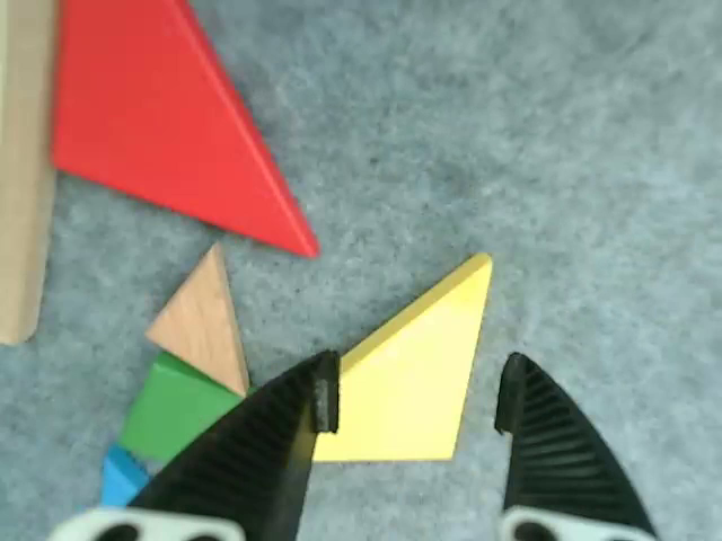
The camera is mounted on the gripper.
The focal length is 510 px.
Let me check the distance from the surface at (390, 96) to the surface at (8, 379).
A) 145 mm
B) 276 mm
A
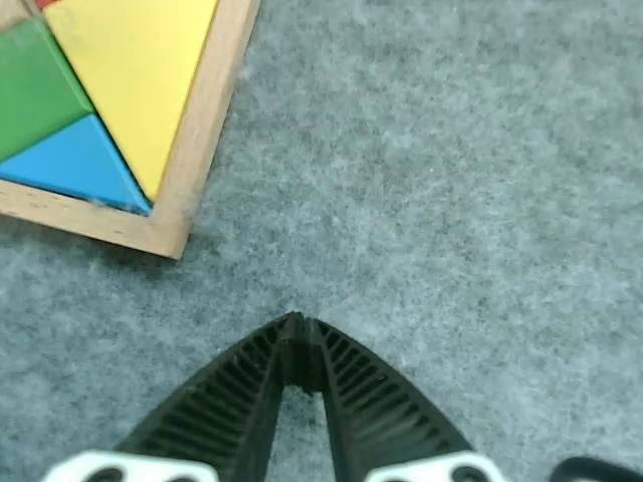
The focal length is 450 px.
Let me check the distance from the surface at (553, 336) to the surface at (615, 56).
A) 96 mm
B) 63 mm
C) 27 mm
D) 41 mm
A
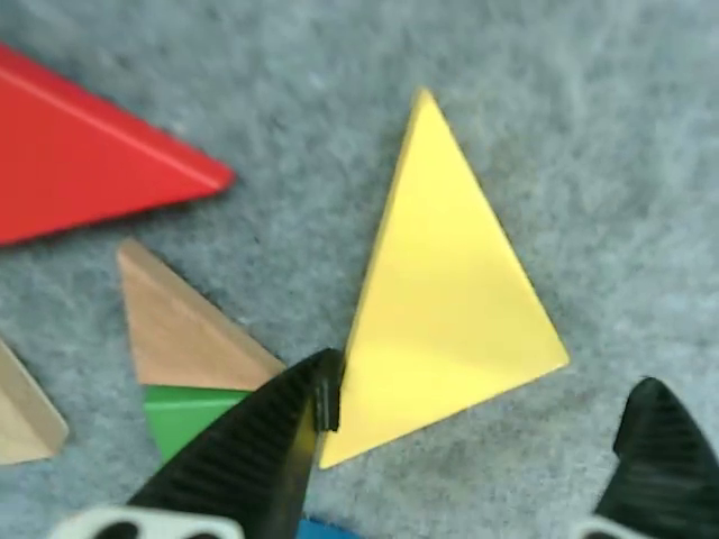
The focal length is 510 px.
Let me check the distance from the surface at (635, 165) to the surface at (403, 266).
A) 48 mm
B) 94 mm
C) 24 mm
A
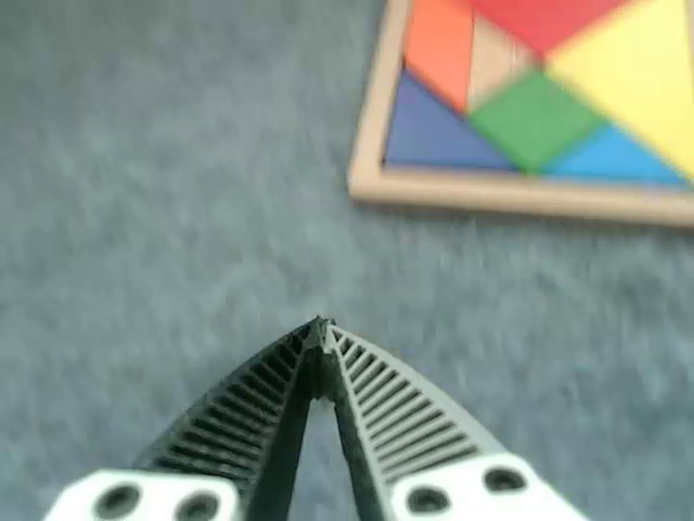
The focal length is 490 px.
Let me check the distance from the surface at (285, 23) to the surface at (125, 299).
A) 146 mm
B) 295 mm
A
